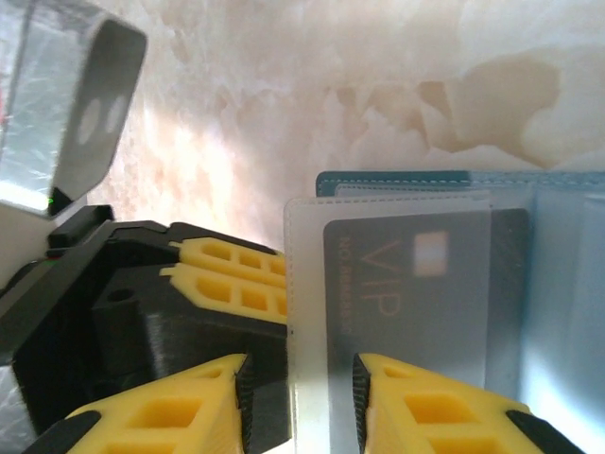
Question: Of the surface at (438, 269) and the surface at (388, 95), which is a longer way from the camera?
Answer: surface at (388, 95)

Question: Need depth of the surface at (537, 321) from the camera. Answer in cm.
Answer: 10

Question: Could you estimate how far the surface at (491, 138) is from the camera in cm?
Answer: 10

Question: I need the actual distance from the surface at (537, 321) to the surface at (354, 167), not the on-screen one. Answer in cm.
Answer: 8

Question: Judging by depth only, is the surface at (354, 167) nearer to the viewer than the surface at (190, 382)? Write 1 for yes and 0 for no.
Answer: 0

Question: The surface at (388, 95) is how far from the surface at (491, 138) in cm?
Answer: 4

